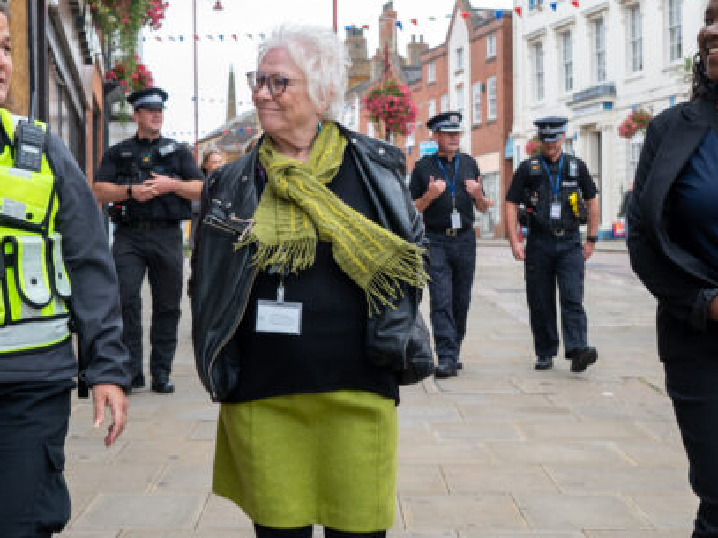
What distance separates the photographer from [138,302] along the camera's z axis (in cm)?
868

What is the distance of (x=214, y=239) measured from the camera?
10.1ft

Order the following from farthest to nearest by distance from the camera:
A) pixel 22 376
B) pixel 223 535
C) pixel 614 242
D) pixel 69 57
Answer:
1. pixel 614 242
2. pixel 69 57
3. pixel 223 535
4. pixel 22 376

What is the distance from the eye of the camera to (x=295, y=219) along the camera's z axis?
3.04 meters

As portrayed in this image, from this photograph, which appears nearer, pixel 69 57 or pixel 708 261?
pixel 708 261

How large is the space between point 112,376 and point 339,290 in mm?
560

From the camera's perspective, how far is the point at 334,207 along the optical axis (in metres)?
3.04

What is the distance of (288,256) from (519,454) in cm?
396

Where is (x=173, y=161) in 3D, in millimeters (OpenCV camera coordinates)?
(-1196, -689, 8502)

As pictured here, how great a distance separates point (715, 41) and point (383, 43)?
65521 millimetres

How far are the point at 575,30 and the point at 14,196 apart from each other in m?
42.0

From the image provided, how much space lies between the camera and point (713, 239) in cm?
298

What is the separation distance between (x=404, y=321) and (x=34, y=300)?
2.77 feet

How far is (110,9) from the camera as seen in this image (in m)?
14.6

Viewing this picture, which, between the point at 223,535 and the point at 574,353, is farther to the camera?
the point at 574,353

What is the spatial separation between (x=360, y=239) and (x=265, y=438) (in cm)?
51

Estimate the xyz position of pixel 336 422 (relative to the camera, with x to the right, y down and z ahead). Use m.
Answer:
(-0.05, 0.36, 3.04)

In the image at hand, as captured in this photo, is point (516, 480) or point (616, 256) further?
point (616, 256)

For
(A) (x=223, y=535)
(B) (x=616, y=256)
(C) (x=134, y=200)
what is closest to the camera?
(A) (x=223, y=535)

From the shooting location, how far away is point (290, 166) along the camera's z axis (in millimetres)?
3068

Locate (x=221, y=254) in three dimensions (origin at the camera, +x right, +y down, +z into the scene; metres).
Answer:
(-0.32, -0.03, 3.07)

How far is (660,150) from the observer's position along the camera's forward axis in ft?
10.1

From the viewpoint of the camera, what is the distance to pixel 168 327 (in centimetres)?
889
